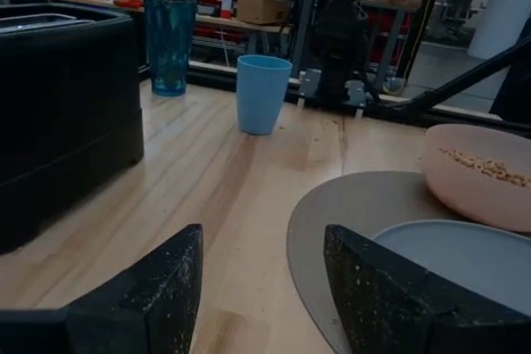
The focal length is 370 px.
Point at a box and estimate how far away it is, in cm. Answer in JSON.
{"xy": [262, 10], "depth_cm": 229.1}
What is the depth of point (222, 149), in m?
0.497
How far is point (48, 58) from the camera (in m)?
0.277
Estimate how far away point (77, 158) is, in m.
0.336
